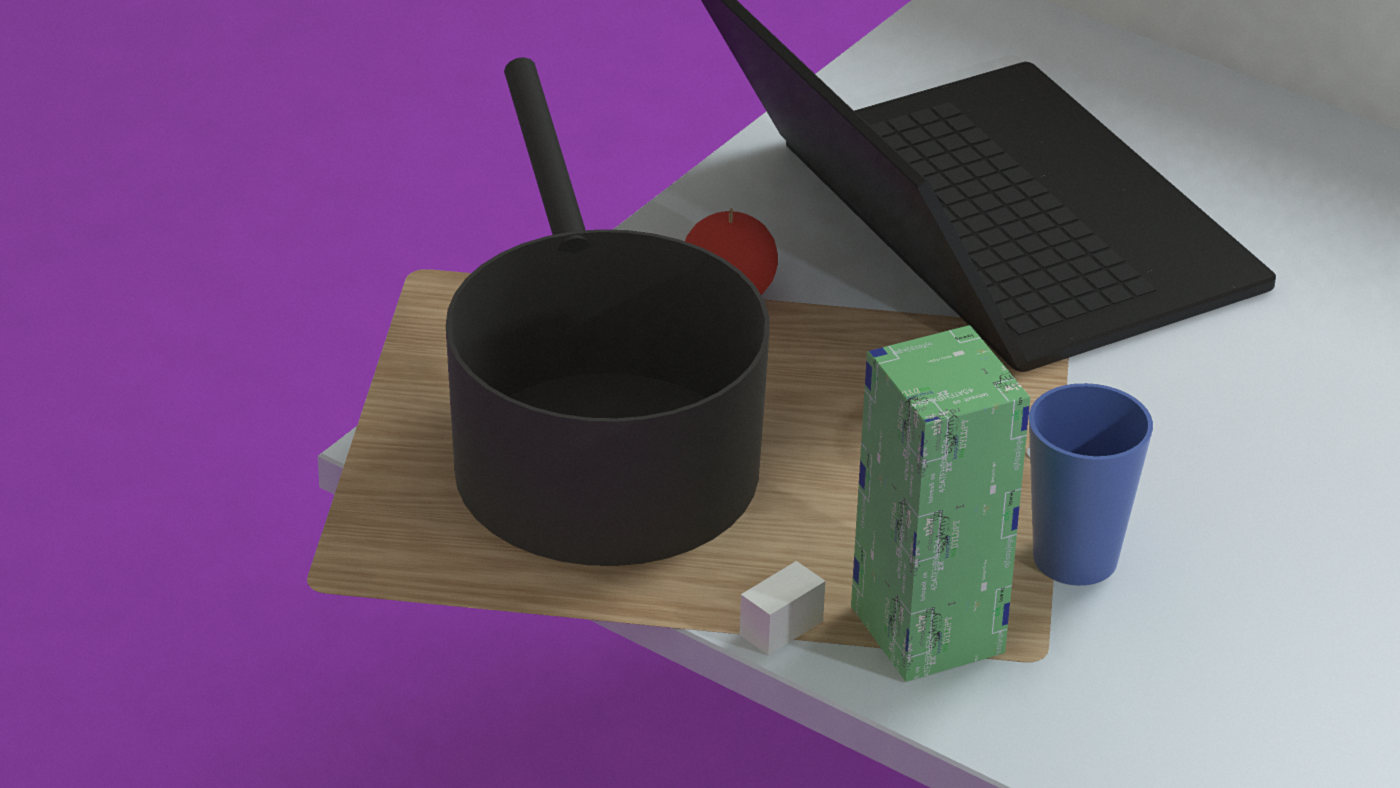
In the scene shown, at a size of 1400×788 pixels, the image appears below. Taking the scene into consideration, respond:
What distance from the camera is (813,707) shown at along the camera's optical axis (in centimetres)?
207.4

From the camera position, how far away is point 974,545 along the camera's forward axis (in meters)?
2.03

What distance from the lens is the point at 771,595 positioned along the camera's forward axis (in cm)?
208.9

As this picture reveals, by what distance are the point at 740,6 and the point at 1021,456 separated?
1.535ft

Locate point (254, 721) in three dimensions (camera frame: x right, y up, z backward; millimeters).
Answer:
(-381, -280, -3004)

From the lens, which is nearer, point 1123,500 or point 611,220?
point 1123,500

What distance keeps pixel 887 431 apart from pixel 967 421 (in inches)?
2.33

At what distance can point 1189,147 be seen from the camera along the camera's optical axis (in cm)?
254.3

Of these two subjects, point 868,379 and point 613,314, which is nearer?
point 868,379

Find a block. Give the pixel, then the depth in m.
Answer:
(782, 607), 2.081 m

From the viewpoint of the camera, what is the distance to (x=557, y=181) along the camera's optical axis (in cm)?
227.0

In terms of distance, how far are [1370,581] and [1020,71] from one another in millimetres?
588

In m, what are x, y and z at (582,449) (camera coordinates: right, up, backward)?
(-0.070, -0.033, -2.099)

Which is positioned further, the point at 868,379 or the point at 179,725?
the point at 179,725

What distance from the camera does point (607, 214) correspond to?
362.2cm

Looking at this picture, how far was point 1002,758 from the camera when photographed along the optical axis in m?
2.03

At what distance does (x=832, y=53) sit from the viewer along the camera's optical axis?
3.88m

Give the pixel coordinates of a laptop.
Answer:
(1010,199)

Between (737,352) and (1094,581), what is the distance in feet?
0.90
